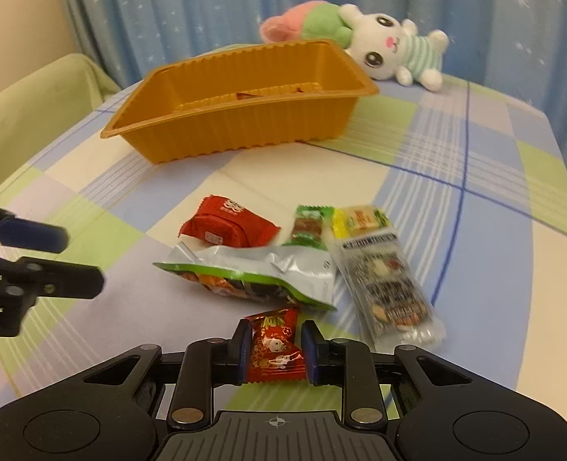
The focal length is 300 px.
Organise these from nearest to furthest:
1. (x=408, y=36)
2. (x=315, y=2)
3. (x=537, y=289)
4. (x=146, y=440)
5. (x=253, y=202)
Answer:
(x=146, y=440)
(x=537, y=289)
(x=253, y=202)
(x=408, y=36)
(x=315, y=2)

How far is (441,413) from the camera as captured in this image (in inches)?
2.01

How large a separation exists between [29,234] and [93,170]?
22.1 centimetres

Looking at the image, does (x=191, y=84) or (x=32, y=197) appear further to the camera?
(x=191, y=84)

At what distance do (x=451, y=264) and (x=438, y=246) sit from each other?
0.02m

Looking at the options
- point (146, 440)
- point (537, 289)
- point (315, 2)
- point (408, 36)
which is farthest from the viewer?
point (315, 2)

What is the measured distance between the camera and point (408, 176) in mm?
265

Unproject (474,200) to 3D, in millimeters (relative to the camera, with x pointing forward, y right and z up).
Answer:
(236, 172, 30)

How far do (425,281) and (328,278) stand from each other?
67 mm

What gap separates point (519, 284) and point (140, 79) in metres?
1.48

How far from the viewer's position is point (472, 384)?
2.33 inches

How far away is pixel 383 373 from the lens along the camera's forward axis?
0.08m

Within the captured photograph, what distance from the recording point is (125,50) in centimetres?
106.5

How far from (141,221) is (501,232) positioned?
0.31 metres

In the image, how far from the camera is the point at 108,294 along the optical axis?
19.9 cm

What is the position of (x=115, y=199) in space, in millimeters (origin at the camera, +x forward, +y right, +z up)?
(282, -173, 34)

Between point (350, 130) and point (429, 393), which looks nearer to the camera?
point (429, 393)

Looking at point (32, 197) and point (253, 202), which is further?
point (32, 197)

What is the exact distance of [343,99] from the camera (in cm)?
26.0

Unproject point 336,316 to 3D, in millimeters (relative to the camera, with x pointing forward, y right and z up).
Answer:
(176, 32, -51)

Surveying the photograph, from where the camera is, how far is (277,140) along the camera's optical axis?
308 millimetres

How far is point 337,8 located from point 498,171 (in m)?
0.39

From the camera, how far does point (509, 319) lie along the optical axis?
0.515 ft
